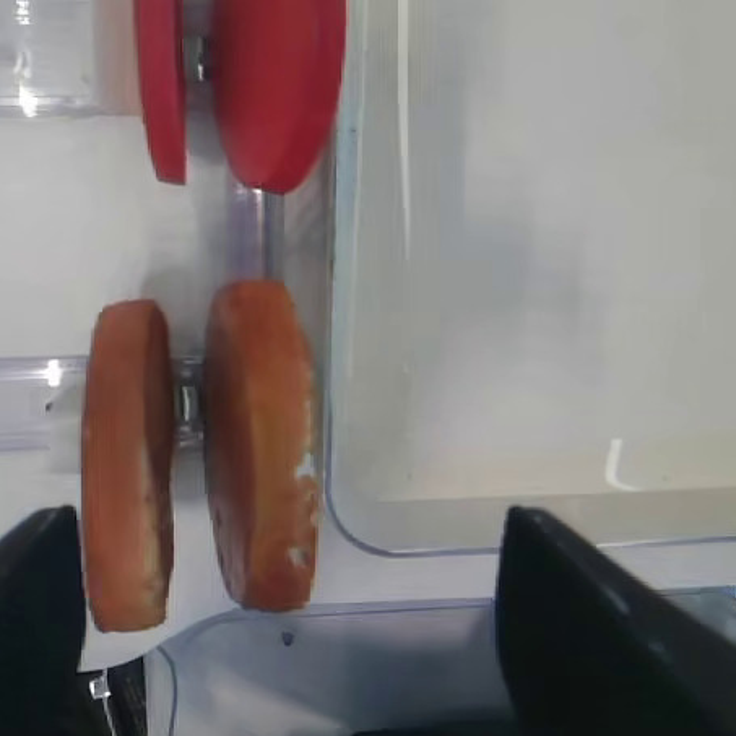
Prompt: Does the hand's line of travel pass the tomato slices located at <246, 82> at a distance of 4 centimetres or less?
Response: Nope.

Prompt: What is the remaining forward travel for the fingers to reach the tomato slices located at <246, 82>, in centimeters? Digits only.
Response: 12.0

